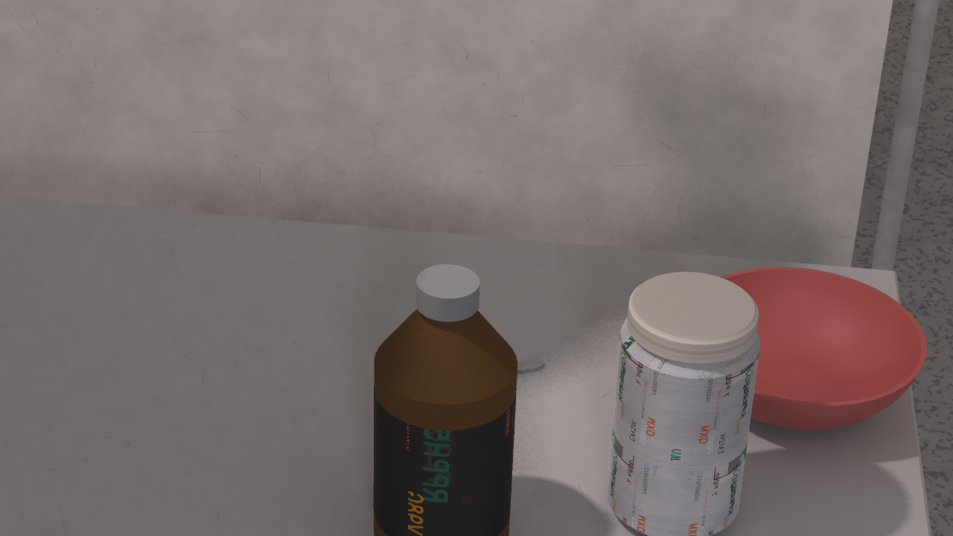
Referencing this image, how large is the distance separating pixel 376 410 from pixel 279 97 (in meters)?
0.641

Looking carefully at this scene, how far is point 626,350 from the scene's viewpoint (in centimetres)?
95.3

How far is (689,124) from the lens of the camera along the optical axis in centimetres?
151.5

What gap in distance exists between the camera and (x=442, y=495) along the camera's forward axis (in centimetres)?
94.1

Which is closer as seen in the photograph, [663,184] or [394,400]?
[394,400]

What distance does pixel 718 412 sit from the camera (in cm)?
94.8

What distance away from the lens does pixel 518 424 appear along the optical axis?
1.076 m

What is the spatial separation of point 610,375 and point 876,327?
0.514 feet

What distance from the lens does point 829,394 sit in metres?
1.103

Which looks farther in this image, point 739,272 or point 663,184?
point 663,184

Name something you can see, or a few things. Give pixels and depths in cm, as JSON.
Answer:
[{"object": "jar", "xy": [683, 405], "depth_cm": 94.3}]

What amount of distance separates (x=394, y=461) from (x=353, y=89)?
63.7 centimetres

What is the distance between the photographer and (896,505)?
102.6 cm

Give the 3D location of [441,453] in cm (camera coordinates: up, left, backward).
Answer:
(-8.9, 1.7, -92.7)

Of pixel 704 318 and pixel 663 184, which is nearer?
pixel 704 318

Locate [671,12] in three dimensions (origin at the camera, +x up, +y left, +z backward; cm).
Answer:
(19.3, -14.8, -146.6)

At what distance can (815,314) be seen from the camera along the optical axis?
1.143m

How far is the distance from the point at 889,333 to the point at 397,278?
30.0cm
